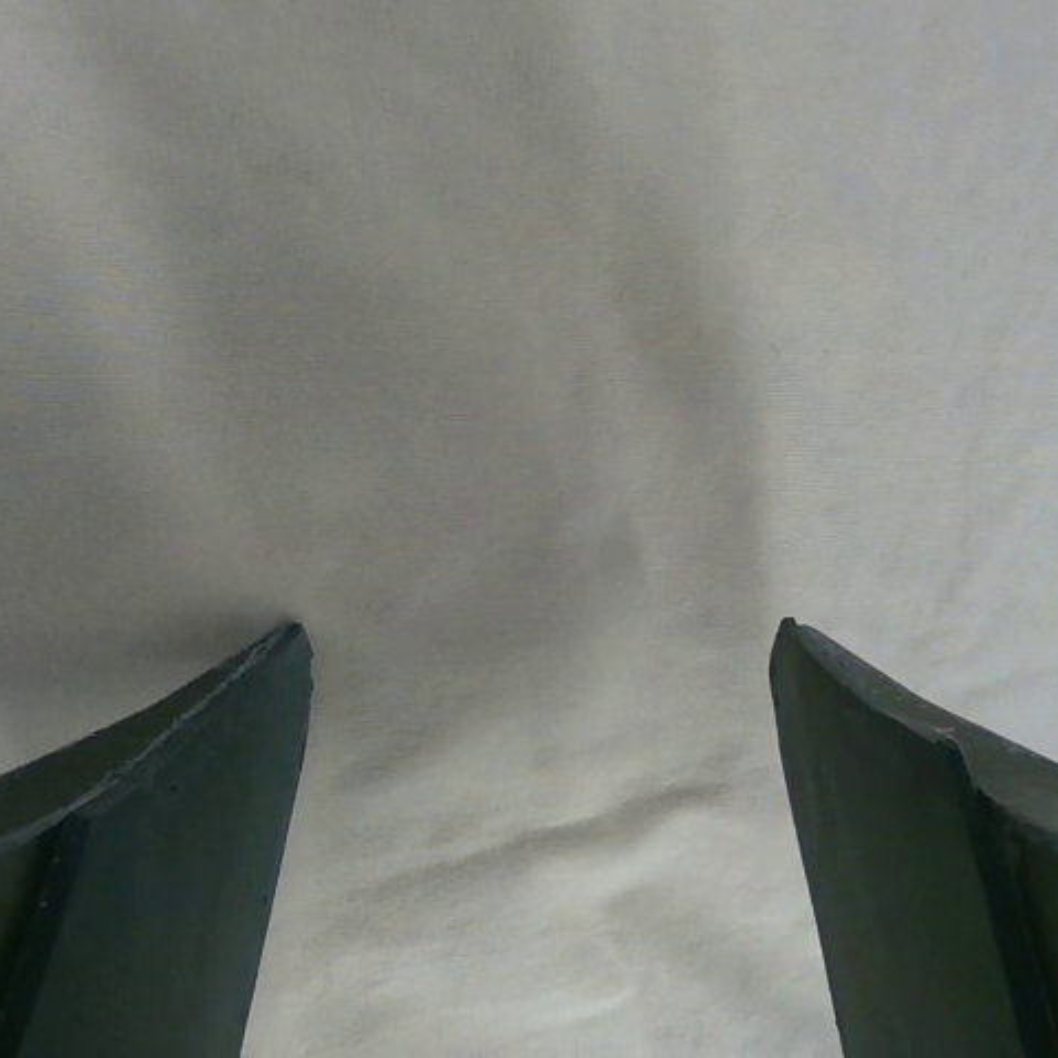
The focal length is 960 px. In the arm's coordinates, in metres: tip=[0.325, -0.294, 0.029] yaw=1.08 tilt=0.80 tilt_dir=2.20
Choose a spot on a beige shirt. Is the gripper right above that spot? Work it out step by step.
Beige shirt: at (521, 336)
Spot straight below the gripper: (498, 623)
Gap right in the picture ≈ 0.004 m
Gap up in the picture ≈ 0.049 m
Picture right, in the arm's axes = (cos(yaw), sin(yaw)) = (cos(1.08), sin(1.08)) = (0.471, 0.882)
Picture up, in the arm's axes = (-sin(yaw), cos(yaw)) = (-0.882, 0.471)
Move = gap right × picture right + gap up × picture up = 0.004 × (0.471, 0.882) + 0.049 × (-0.882, 0.471) = (-0.041, 0.027) m
New position = tip + move = (0.325, -0.294) + (-0.041, 0.027) = (0.284, -0.267) m
Distance to move = √((-0.041)² + 0.027²) = 0.049 m
Lined up (within 0.02 m)? 0.049 ≥ 0.02, so no
